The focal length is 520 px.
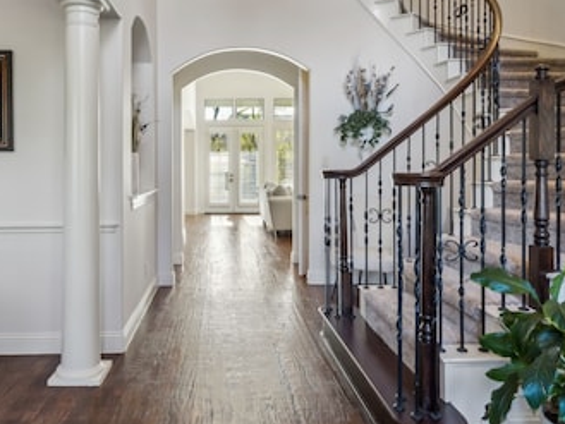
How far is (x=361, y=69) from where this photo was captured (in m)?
5.54

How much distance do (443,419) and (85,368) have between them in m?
1.98

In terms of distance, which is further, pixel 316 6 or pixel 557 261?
pixel 316 6

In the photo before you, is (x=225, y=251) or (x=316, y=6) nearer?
(x=316, y=6)

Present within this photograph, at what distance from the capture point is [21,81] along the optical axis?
3371 millimetres

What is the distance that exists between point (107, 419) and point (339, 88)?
404cm

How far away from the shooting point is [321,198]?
5510 millimetres

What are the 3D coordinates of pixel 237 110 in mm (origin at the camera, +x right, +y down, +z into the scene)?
(-1134, -2521, 12728)

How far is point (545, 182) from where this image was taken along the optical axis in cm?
253

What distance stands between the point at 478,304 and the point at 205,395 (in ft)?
5.10

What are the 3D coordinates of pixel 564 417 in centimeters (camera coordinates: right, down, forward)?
(95, 69, 194)

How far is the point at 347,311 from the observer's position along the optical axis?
3931 millimetres

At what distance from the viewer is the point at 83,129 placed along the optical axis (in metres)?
3.01

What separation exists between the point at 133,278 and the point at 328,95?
2.86m

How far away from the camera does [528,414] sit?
8.47 feet

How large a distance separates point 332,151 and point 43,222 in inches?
123

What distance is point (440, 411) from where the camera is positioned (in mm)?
2430

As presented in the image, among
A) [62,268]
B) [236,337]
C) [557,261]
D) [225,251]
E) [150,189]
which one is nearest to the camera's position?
[557,261]

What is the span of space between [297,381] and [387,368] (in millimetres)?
560

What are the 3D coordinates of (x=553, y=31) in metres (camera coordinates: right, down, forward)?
(2.82, -1.91, 5.65)

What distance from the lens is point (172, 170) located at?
5775 millimetres

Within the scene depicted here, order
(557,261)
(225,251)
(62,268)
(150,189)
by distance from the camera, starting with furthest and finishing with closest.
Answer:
(225,251)
(150,189)
(62,268)
(557,261)
